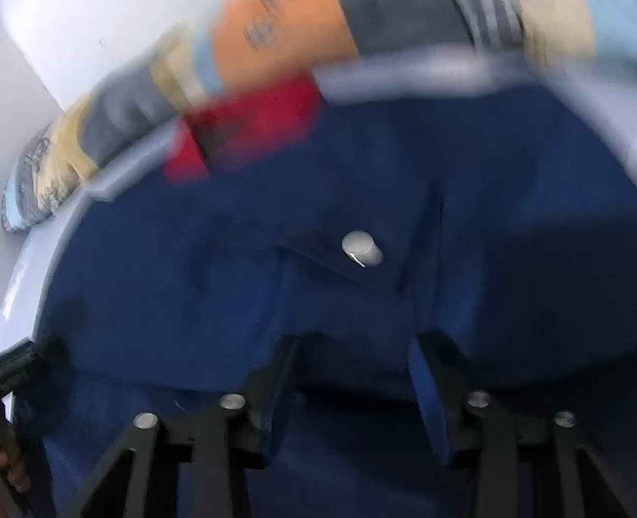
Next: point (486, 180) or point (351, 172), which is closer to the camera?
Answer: point (486, 180)
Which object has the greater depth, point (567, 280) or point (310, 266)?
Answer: point (310, 266)
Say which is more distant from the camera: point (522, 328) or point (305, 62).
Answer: point (305, 62)
